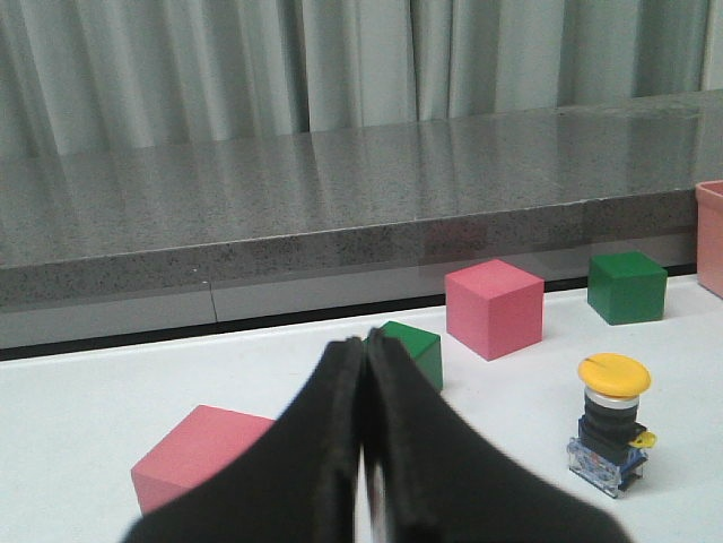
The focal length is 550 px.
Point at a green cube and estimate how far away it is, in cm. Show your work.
Pixel: (626, 283)
Edges: (627, 252), (627, 322)
Size in the image = 322 - 252 = 70 px
Actual size ≈ 6.6 cm
Depth = focal length * actual size / size in the image = 550 * 6.6 / 70 = 51.9 cm
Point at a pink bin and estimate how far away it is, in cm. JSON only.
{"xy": [706, 231], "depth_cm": 53.4}
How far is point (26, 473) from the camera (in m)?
0.396
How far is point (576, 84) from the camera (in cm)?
118.3
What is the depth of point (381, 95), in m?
1.101
